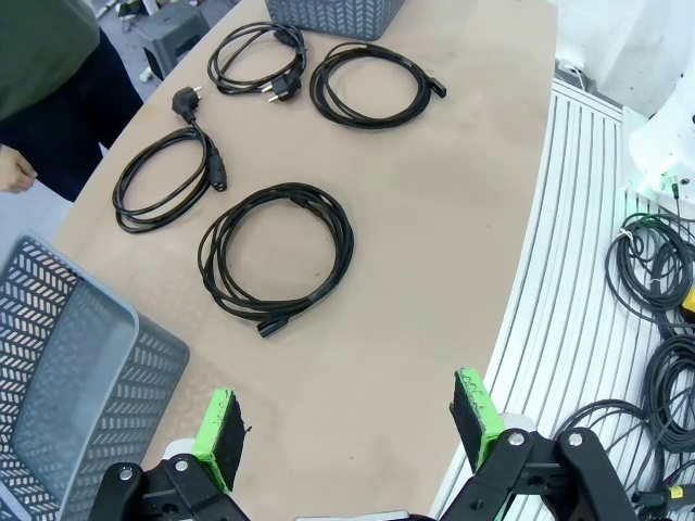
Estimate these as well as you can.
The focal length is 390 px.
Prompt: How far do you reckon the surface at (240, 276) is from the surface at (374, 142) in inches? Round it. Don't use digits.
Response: nine inches

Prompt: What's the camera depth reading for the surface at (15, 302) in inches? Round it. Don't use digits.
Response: thirteen inches

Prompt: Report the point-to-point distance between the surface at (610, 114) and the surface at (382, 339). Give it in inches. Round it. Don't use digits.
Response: twenty-nine inches

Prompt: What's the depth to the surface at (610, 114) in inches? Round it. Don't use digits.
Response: twenty-seven inches

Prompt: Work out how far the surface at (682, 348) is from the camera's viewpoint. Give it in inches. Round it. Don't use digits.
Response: twenty inches

